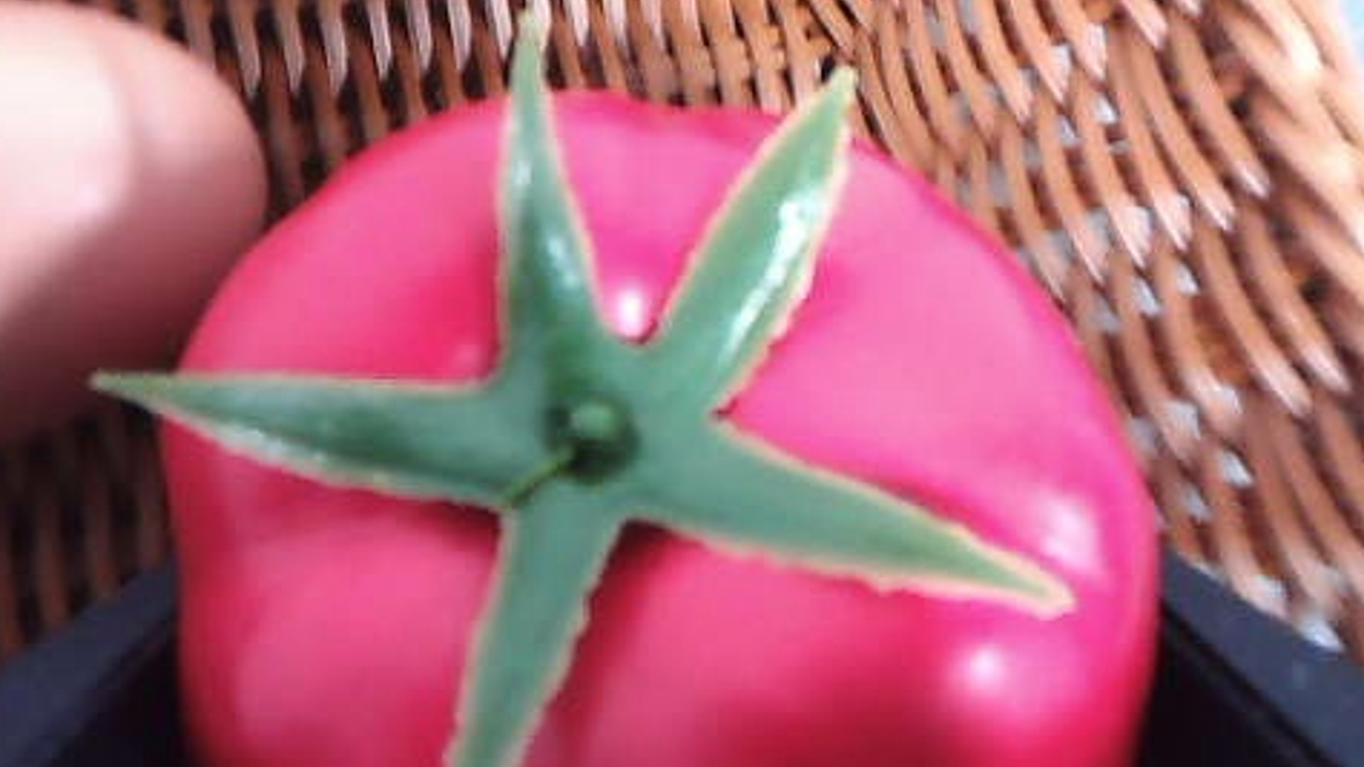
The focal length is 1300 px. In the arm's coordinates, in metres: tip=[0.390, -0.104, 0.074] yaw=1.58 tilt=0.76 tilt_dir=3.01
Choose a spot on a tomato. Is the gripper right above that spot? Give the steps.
Tomato: pixel (880, 690)
Spot straight below the gripper: (680, 544)
Gap right in the image ≈ 0.006 m
Gap up in the image ≈ -0.016 m
Image right, in the arm's axes = (cos(yaw), sin(yaw)) = (cos(1.58), sin(1.58)) = (-0.009, 1.000)
Image up, in the arm's axes = (-sin(yaw), cos(yaw)) = (-1.000, -0.009)
Move = gap right · image right + gap up · image up = 0.006 · (-0.009, 1.000) + (-0.016) · (-1.000, -0.009) = (0.016, 0.006) m
Target = tip + move = (0.390, -0.104) + (0.016, 0.006) = (0.406, -0.098) m
Length of the move = √(0.016² + 0.006²) = 0.017 m
Lined up (within 0.02 m)? 0.017 < 0.02, so yes
